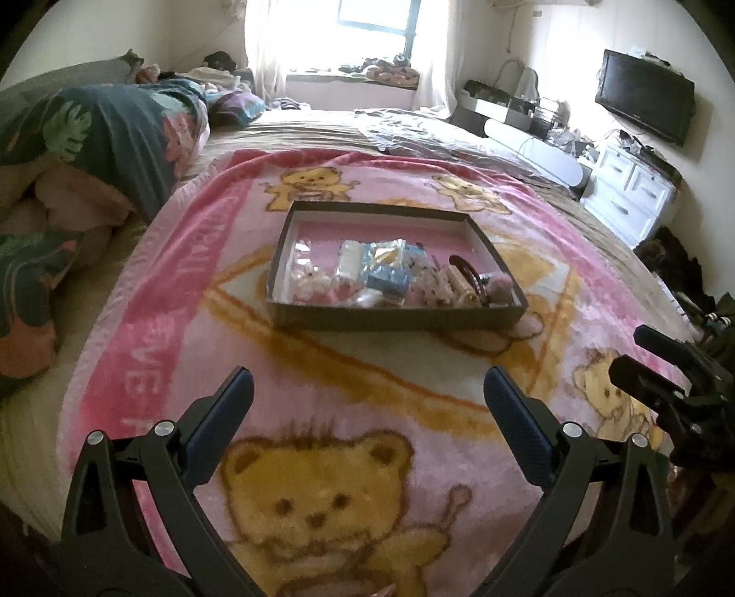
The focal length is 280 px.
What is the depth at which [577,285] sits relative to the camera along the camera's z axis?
0.422 meters

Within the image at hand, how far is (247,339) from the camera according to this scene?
273 millimetres

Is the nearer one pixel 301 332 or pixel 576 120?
pixel 301 332

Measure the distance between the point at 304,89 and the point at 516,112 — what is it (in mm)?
1935

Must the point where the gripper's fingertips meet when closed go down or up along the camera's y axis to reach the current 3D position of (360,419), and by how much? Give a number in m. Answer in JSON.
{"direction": "down", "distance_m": 0.072}

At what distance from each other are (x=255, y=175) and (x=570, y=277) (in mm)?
699

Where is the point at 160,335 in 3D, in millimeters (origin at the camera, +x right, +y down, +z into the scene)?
(-233, 48, 256)

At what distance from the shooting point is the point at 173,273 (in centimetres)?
32.9

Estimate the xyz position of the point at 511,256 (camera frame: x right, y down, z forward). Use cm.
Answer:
(25.8, -6.4, 45.5)

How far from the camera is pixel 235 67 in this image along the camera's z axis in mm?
1709

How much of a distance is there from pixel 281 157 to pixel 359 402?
0.611 m

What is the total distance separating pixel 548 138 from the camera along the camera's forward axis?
5.528 feet

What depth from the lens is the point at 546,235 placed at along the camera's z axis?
0.539 metres

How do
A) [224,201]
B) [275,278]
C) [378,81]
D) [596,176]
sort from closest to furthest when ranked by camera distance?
[275,278], [224,201], [596,176], [378,81]

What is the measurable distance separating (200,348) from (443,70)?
2.962 meters

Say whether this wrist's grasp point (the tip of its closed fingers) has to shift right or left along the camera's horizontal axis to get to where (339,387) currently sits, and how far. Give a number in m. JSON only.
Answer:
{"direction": "left", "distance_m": 0.024}

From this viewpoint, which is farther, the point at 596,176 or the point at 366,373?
the point at 596,176

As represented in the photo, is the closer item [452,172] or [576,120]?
[452,172]

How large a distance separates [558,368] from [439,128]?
1.484 m

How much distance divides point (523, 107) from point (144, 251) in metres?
2.783

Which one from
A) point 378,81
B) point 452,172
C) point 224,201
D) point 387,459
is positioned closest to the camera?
point 387,459

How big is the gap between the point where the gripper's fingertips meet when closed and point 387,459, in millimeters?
118

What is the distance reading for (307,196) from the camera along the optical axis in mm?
516

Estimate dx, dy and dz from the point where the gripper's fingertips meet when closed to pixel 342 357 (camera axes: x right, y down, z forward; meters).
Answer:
(-0.023, 0.028, 0.141)

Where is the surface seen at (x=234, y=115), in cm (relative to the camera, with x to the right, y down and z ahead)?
(-56.4, -76.0, 93.7)

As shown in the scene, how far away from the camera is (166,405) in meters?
0.199

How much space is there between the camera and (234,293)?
0.319 m
